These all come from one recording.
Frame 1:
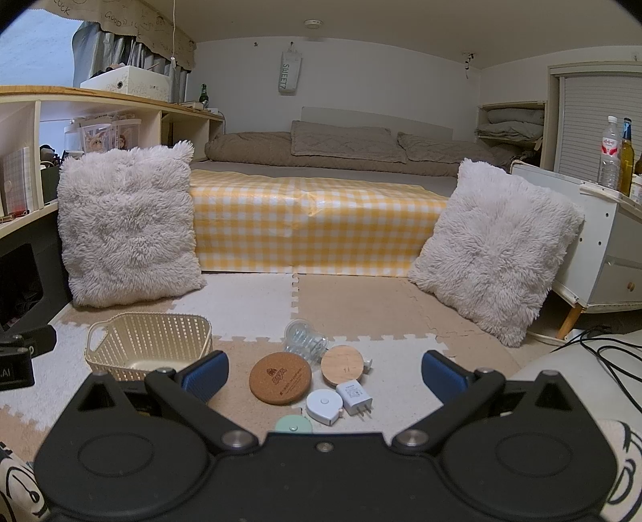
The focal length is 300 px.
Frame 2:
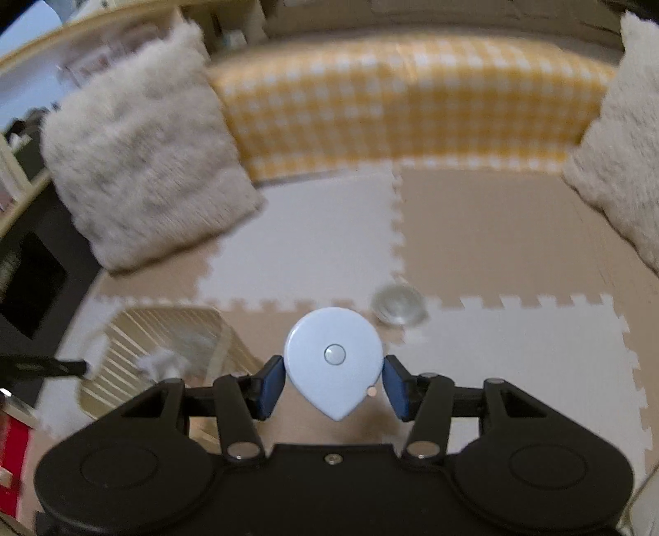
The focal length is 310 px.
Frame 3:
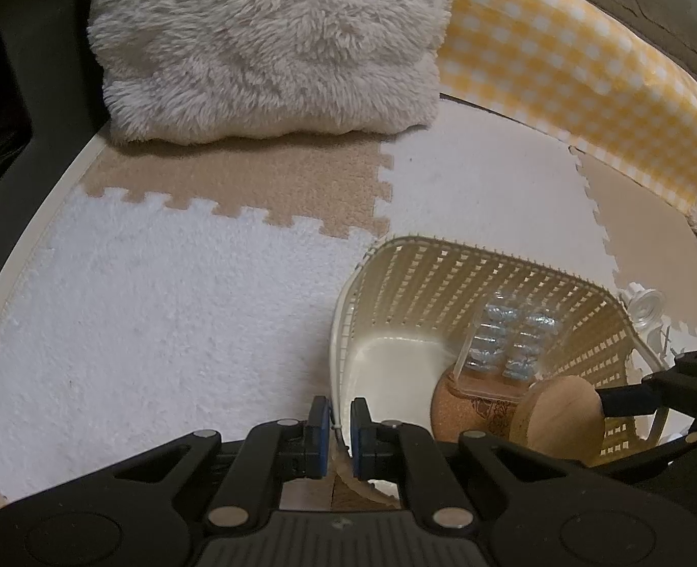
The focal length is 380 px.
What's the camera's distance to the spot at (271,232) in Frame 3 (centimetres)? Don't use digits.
thirty-one centimetres
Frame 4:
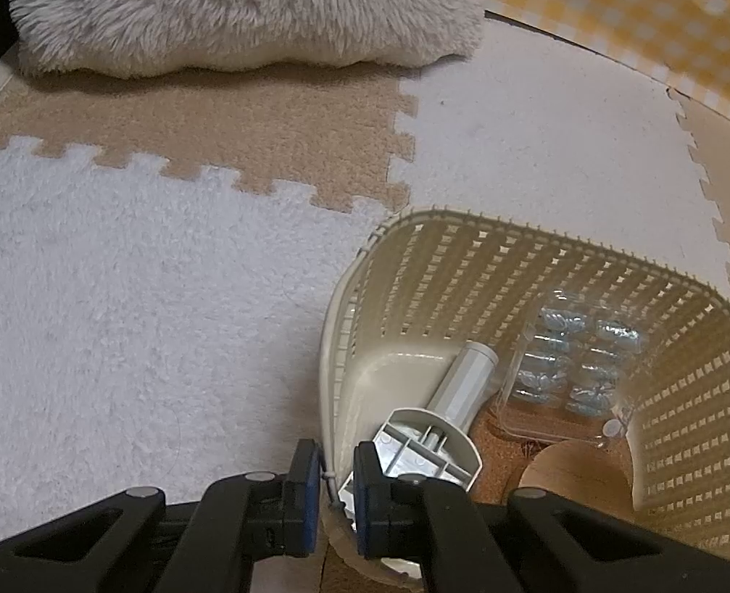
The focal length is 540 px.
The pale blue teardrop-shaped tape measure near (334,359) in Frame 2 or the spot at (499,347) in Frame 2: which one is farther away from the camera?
the spot at (499,347) in Frame 2
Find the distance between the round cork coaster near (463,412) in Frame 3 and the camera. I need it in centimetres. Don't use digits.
twenty-four centimetres
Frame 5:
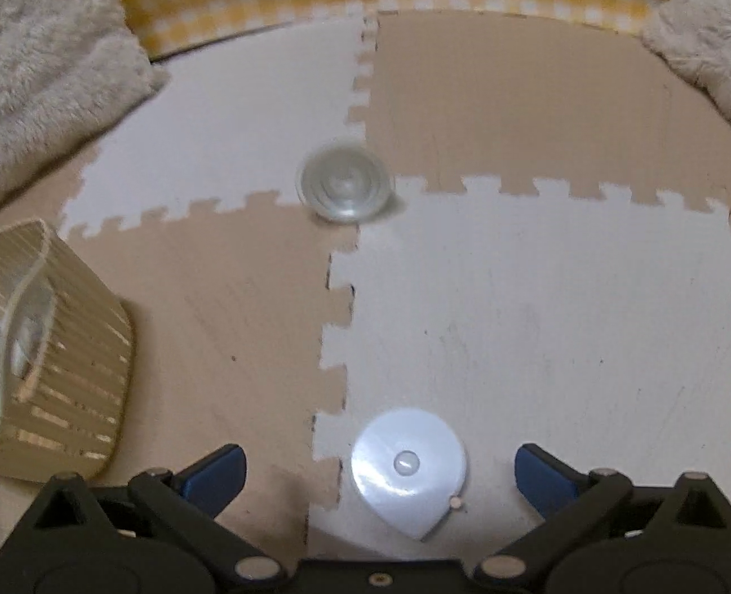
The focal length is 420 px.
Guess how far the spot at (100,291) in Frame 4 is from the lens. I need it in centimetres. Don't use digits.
twenty-six centimetres
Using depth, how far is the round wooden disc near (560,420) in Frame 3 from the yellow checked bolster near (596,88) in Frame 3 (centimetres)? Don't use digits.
forty-seven centimetres
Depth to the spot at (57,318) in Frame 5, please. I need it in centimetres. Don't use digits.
sixteen centimetres
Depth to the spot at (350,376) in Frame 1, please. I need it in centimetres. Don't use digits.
forty-four centimetres
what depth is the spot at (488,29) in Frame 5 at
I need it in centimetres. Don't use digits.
thirty-six centimetres
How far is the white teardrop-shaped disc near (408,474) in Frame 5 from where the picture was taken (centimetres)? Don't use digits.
seventeen centimetres
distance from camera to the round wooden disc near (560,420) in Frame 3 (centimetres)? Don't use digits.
eighteen centimetres
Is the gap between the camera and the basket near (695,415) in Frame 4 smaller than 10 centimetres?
nope
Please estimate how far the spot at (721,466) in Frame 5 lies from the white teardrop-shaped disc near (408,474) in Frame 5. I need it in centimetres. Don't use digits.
seventeen centimetres
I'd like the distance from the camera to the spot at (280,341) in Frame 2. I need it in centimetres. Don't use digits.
thirty-four centimetres
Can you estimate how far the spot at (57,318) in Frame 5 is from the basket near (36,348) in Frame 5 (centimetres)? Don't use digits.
two centimetres
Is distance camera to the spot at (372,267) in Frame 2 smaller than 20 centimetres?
nope
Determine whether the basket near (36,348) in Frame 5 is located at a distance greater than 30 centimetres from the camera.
nope
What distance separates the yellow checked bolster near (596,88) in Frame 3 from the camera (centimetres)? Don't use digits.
thirty-nine centimetres
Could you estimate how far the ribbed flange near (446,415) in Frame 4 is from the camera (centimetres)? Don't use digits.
twenty-four centimetres
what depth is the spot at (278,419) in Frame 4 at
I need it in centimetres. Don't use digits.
twenty-five centimetres
